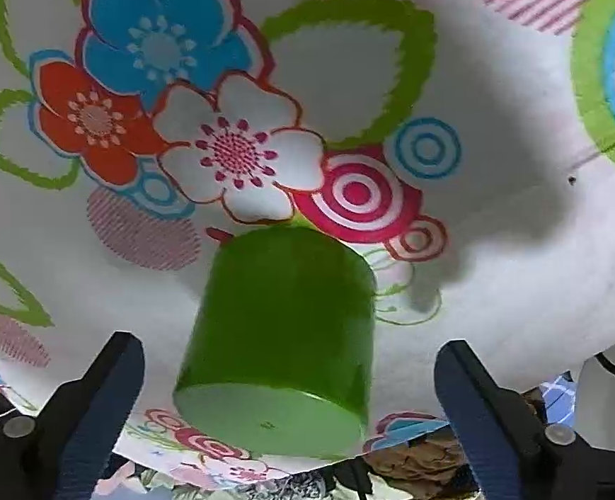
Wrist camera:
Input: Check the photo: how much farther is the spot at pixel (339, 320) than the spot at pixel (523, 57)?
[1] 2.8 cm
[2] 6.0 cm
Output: 1
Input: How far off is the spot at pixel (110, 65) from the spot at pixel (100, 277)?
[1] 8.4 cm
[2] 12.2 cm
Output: 1
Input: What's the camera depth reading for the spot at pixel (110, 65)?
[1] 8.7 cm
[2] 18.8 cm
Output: 1
